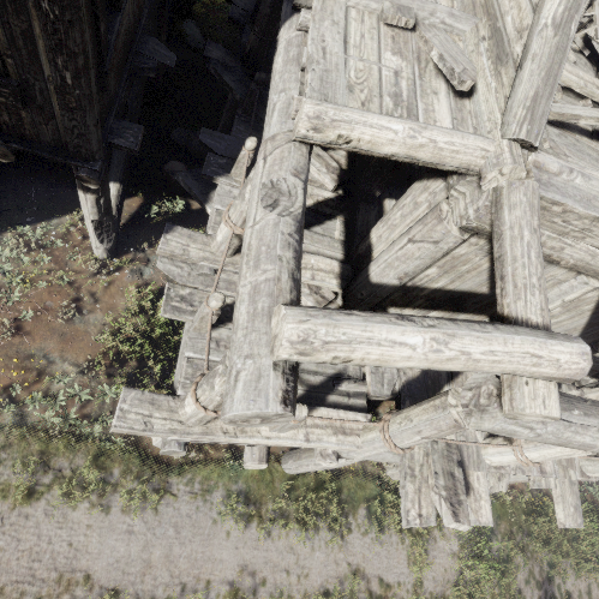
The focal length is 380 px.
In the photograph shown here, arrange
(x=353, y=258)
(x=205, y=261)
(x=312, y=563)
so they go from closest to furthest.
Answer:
(x=205, y=261), (x=353, y=258), (x=312, y=563)

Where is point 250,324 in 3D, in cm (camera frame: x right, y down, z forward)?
(-39, 20, 313)

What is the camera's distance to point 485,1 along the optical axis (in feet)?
16.4

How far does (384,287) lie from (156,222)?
5275 millimetres

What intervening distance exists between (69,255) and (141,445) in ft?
12.4

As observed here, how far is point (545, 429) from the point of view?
3.73 meters

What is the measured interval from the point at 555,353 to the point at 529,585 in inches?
336

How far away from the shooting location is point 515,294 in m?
3.51

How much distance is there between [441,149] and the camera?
3968mm

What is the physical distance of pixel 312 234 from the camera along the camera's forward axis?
653cm

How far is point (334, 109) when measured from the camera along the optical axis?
12.5ft

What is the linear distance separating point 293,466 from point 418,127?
577 cm

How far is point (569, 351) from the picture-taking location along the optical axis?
9.67 feet

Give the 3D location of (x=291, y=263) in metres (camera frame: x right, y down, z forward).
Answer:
(-0.06, -0.31, 3.38)

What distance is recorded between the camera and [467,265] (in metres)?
5.16

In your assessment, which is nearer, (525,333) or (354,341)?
(354,341)

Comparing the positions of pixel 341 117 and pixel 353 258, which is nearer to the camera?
pixel 341 117

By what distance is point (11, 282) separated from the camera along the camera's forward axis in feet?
23.1

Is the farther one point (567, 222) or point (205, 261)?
point (205, 261)

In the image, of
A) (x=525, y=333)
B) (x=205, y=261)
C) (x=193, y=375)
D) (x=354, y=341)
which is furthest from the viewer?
(x=205, y=261)

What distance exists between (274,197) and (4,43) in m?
3.04

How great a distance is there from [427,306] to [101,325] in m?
5.83

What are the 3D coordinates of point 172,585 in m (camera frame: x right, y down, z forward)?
(-1.95, 4.42, 6.04)
